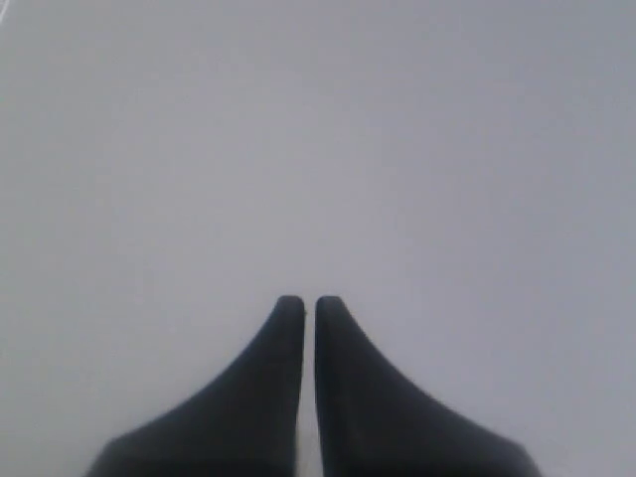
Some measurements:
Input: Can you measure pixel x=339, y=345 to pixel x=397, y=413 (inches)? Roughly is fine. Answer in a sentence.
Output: The segment joining pixel x=339, y=345 and pixel x=397, y=413 has a length of 1 in.
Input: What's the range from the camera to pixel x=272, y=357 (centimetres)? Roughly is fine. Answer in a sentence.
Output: Along the camera's viewing axis, pixel x=272, y=357 is 9 cm out.
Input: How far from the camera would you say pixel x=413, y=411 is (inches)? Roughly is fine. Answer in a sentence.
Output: Pixel x=413, y=411 sits 3 in from the camera.
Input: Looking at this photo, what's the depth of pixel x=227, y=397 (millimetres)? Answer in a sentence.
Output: Pixel x=227, y=397 sits 70 mm from the camera.
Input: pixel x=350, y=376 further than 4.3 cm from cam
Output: yes
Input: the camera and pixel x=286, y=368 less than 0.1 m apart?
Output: yes
